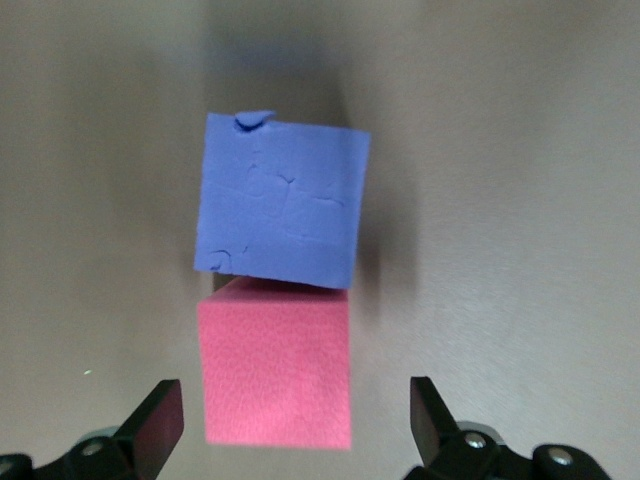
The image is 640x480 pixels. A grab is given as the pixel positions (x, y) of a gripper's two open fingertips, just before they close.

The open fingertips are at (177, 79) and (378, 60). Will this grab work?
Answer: No

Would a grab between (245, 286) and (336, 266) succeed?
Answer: No

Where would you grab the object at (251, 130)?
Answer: [[193, 257], [384, 283]]

